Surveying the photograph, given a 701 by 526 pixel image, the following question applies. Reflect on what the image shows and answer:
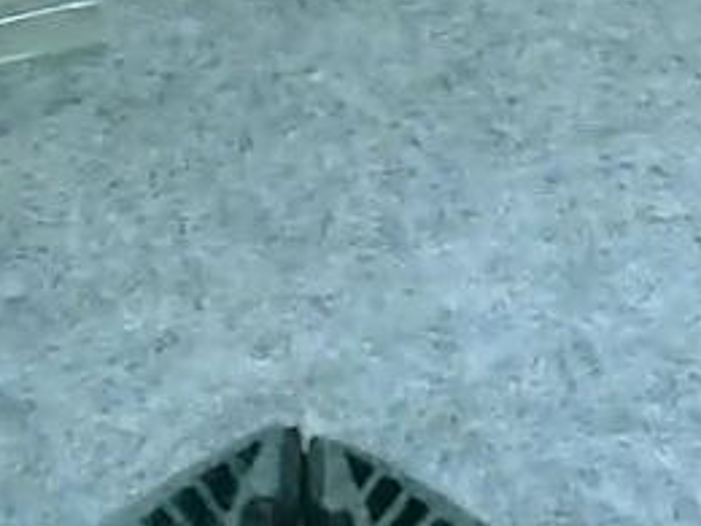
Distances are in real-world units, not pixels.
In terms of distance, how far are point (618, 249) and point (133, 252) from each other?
0.099 m

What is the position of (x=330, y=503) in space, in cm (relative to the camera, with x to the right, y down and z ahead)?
(-0.2, 2.3, 11.6)

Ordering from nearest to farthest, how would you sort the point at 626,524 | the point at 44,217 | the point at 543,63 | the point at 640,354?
1. the point at 626,524
2. the point at 640,354
3. the point at 44,217
4. the point at 543,63

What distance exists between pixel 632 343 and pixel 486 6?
105mm

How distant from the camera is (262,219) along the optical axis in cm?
25.5

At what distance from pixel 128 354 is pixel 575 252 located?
0.300 feet

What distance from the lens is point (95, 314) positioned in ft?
0.786

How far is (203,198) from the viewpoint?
258 mm

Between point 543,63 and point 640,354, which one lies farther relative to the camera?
point 543,63

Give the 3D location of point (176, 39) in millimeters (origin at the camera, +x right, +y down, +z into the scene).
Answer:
(-42, -54, 292)

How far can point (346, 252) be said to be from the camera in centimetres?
24.8

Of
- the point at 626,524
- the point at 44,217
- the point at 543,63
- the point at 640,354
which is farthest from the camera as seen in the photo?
the point at 543,63

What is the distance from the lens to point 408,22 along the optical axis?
29.5 centimetres

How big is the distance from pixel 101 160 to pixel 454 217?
7.8 centimetres

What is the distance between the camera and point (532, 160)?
0.263m

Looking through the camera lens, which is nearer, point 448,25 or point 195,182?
point 195,182

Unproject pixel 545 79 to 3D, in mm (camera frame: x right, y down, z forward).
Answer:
(46, -43, 280)

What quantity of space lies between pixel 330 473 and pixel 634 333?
0.127 meters

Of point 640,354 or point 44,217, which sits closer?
point 640,354

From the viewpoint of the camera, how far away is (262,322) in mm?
237

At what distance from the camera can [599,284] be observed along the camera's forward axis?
0.241 metres

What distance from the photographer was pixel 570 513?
20.9 cm
